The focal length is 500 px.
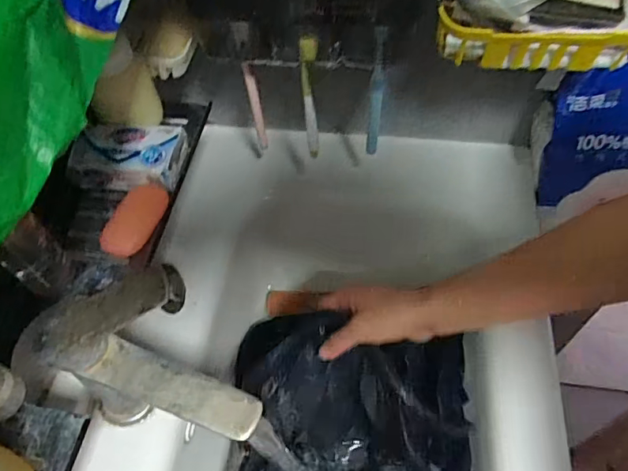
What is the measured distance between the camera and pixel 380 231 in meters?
0.697

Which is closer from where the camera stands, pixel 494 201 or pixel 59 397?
pixel 59 397

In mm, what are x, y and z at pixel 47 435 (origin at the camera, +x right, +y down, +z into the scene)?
(-192, 143, 359)

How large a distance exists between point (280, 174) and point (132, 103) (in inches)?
9.33

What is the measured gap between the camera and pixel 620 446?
0.647 meters

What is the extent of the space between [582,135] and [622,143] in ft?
0.144

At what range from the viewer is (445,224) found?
0.694 metres

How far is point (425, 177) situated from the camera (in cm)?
69.3

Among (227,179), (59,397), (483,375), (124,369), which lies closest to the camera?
(124,369)

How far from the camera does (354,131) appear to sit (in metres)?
0.696

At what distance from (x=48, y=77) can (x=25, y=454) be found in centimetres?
27.1

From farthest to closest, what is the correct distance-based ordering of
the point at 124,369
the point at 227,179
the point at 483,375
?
the point at 227,179 > the point at 483,375 > the point at 124,369

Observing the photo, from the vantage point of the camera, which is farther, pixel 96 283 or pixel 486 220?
pixel 486 220

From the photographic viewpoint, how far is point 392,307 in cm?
45.1

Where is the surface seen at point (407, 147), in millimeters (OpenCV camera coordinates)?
(127, -120, 692)

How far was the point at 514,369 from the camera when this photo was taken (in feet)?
1.929

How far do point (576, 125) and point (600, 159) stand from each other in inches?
2.08

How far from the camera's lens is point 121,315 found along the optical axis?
365 millimetres

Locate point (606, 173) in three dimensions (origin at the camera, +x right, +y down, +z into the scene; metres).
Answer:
(0.339, -0.072, 0.594)

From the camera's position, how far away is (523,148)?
67.8 cm

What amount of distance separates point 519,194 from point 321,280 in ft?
0.951

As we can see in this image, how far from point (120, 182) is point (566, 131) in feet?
1.589

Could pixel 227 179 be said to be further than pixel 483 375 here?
Yes
